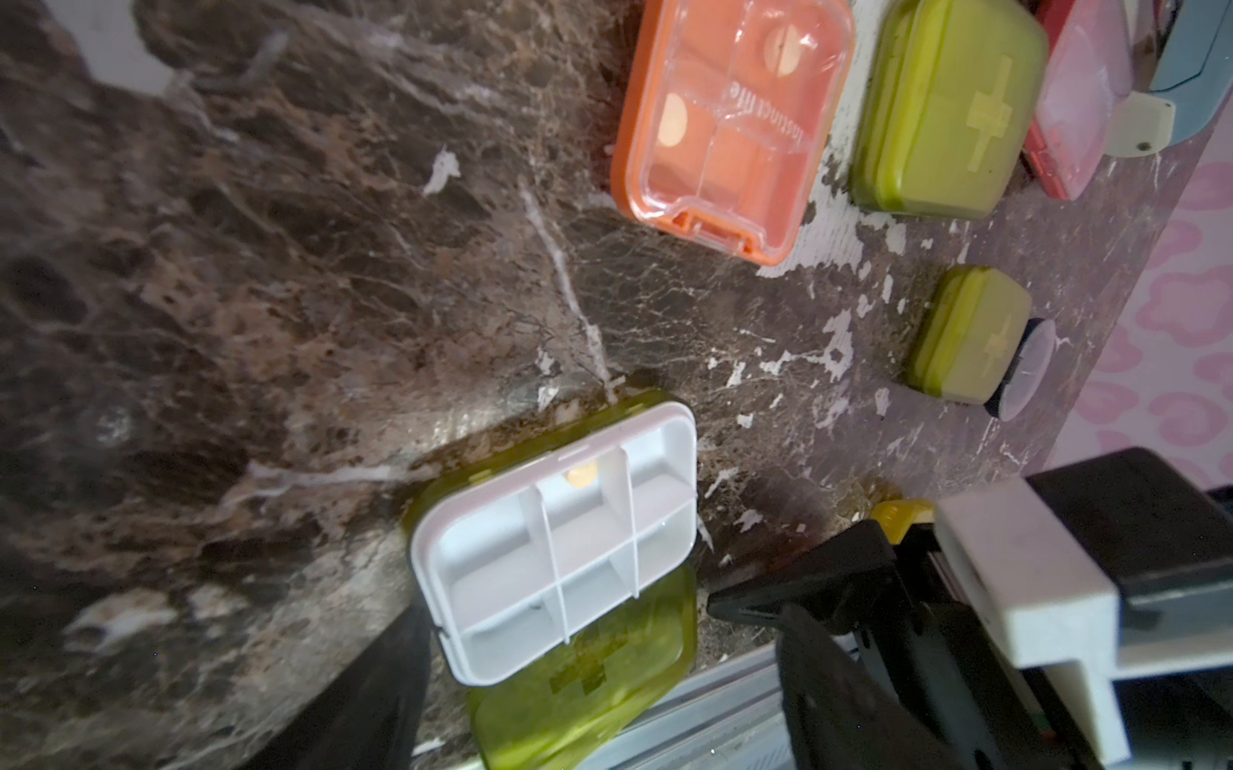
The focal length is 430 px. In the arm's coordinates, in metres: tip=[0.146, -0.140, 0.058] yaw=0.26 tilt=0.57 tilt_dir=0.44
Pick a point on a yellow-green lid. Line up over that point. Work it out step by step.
Yellow-green lid: at (559, 710)
Going straight down, the gripper lands at: (540, 538)
Offset right in the image ≈ 0.012 m
Offset up in the image ≈ -0.100 m
Image right, in the arm's axes = (cos(yaw), sin(yaw)) = (cos(0.26), sin(0.26)) = (0.966, 0.257)
Image up, in the arm's axes = (-sin(yaw), cos(yaw)) = (-0.257, 0.966)
Move = offset right × image right + offset up × image up = 0.012 × (0.966, 0.257) + (-0.100) × (-0.257, 0.966) = (0.037, -0.094) m
New position = tip + move = (0.146, -0.140) + (0.037, -0.094) = (0.183, -0.234) m
Distance to move = √(0.037² + (-0.094)²) = 0.101 m
Lined up already (within 0.02 m)? 0.101 ≥ 0.02, so no
